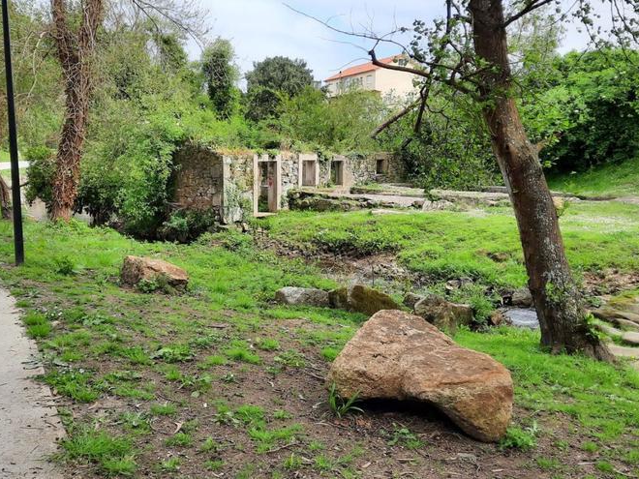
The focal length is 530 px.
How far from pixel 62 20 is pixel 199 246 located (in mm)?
6328

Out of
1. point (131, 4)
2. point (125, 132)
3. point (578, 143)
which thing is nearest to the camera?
point (131, 4)

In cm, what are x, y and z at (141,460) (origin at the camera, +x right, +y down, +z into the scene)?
(-110, 136, 328)

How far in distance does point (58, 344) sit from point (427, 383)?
3408mm

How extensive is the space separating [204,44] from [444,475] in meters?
11.8

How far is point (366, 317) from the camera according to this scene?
792 cm

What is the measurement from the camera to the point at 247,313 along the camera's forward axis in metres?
7.30

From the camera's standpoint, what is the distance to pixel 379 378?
4155mm

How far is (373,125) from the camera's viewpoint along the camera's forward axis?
93.7 ft

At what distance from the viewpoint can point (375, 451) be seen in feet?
12.2

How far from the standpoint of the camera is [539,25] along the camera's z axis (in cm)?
826

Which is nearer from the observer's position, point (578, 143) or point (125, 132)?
point (125, 132)

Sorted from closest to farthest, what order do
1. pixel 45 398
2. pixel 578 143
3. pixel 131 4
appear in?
pixel 45 398 < pixel 131 4 < pixel 578 143

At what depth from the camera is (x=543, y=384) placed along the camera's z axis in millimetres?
5436

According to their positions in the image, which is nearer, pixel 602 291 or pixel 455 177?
pixel 455 177

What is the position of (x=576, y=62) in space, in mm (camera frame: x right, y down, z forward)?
(2676, -1845, 5602)

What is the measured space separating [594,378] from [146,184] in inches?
610

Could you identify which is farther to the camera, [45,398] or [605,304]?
[605,304]

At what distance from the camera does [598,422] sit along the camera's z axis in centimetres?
460

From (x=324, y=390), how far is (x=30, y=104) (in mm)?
11489

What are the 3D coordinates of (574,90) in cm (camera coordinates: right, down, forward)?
(1024, -598, 2159)

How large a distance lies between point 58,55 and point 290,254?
749cm

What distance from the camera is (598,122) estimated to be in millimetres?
22748
